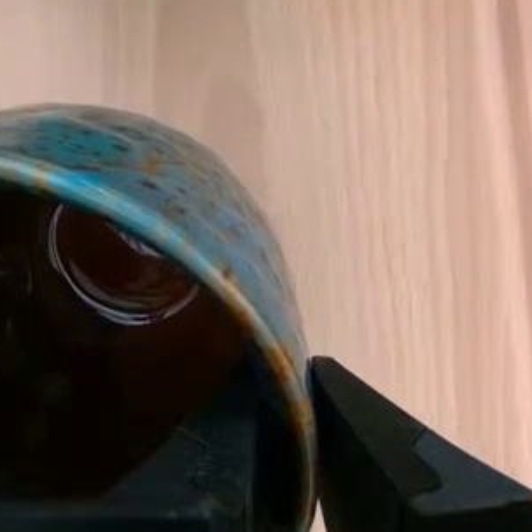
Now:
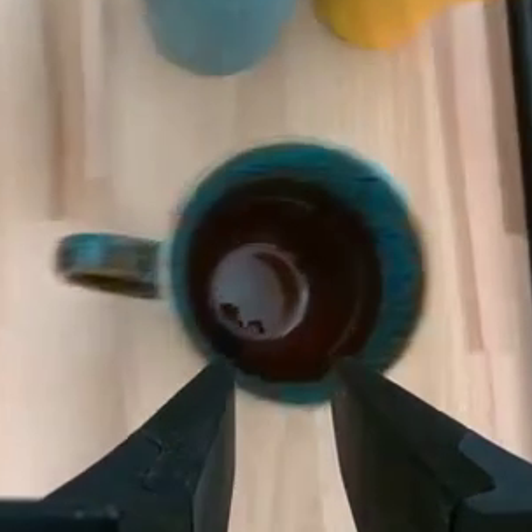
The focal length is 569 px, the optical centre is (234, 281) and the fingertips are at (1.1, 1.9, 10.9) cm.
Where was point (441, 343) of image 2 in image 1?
[497, 348]
